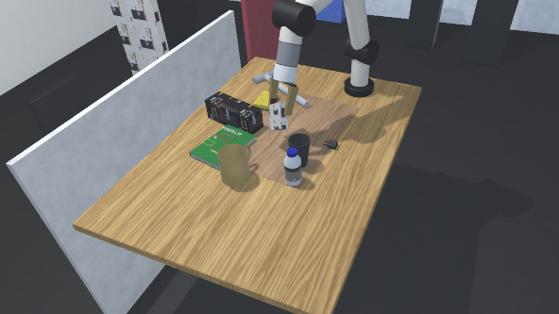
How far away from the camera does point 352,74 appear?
1.57m

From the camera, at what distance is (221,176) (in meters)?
1.25

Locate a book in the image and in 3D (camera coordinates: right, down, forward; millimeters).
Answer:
(217,141), at (-203, -50, 1387)

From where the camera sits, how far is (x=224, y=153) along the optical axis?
49.34 inches

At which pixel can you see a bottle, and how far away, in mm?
(293, 167), 1183 mm

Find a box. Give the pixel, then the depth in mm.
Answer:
[234,112], 1408 mm

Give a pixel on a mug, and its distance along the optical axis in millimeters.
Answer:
(237, 169), 1201 millimeters

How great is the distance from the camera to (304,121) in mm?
1482

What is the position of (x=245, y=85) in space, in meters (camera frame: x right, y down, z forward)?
(-0.134, -0.291, 1.698)

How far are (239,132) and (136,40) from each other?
136.1cm

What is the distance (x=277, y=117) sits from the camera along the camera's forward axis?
51.11 inches

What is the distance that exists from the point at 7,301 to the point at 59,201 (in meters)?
0.80

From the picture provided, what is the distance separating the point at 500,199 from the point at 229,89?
1.39 m

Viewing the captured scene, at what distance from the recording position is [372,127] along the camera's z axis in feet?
4.69

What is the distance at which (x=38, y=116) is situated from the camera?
222.6cm

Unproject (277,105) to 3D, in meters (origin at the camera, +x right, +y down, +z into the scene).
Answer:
(-0.006, -0.162, 1.295)

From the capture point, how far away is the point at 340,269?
99.3 cm

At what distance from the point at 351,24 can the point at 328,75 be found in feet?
1.14

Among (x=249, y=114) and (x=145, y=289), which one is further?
(x=145, y=289)
